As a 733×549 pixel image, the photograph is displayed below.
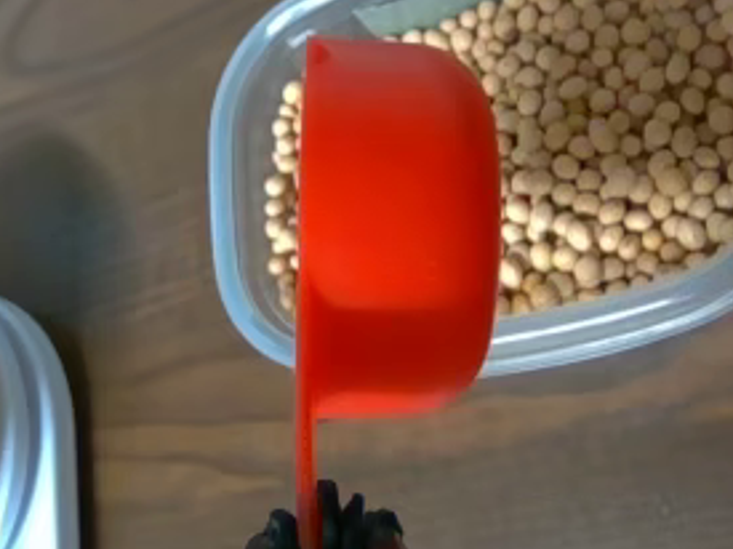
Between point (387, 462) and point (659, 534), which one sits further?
point (387, 462)

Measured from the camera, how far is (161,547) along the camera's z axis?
337mm

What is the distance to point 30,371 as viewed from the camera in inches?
14.15

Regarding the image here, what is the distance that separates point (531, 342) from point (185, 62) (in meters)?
0.240

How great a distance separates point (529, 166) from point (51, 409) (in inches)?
9.07

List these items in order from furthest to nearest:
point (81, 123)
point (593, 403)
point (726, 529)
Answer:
point (81, 123) > point (593, 403) > point (726, 529)

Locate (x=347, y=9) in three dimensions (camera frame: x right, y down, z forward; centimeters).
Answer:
(-0.6, -7.8, 25.6)

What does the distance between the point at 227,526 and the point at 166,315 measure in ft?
0.300

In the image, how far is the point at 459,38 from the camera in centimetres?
25.5

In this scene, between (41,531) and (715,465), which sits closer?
(715,465)

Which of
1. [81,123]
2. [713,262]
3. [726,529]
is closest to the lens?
[713,262]

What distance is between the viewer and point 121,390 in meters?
0.364

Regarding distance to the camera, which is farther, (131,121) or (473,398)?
(131,121)

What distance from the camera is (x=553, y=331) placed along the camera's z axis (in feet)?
0.660

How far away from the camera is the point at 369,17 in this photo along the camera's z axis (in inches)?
10.15

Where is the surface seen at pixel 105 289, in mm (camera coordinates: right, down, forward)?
(-118, 7, 380)

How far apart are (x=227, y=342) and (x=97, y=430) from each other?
7.9 cm

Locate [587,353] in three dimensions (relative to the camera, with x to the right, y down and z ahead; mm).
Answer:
(50, 18, 203)

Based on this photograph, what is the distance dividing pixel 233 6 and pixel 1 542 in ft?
0.805

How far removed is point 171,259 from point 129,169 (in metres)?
0.054

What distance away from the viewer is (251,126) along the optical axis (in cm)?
26.5

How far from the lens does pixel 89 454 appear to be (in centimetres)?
36.6

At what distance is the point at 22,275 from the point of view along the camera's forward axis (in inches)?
16.23
